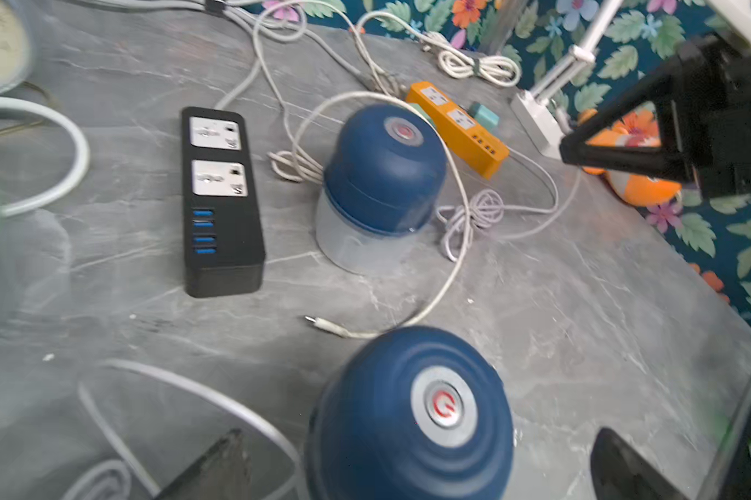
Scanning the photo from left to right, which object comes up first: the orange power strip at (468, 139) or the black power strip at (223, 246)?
the black power strip

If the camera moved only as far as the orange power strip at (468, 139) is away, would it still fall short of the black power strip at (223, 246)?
no

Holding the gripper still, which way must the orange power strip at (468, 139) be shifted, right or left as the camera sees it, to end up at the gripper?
left

